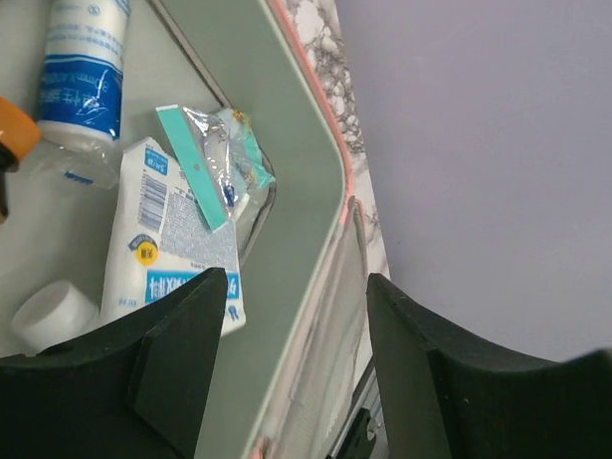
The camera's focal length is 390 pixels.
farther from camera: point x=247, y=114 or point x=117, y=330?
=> Point x=247, y=114.
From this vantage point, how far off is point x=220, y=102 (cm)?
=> Approximately 29.5 centimeters.
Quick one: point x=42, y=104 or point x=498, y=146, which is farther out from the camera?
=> Point x=498, y=146.
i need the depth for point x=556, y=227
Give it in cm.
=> Approximately 48.2 centimeters.
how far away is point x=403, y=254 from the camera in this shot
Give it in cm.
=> Approximately 61.5 centimeters.
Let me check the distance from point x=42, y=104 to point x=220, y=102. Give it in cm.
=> Approximately 13.5 centimeters.
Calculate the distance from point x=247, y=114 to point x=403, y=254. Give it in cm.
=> Approximately 39.5 centimeters.
